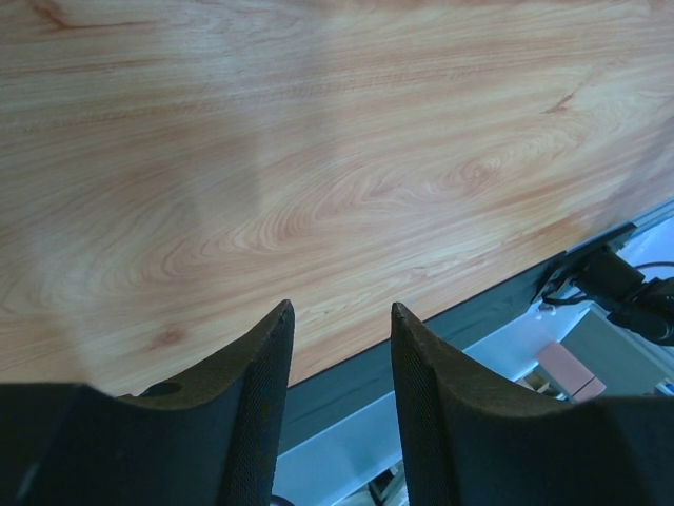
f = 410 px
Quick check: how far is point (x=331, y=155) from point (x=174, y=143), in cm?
Just about 6.6cm.
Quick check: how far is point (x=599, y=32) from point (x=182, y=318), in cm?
Just about 26.7cm.
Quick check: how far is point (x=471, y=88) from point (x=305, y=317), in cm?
Just about 15.8cm.
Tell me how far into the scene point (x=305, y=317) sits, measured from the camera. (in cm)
Depth: 25.7cm.
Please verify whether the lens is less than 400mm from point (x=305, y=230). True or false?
true
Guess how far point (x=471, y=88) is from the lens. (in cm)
Looks like 19.6cm.
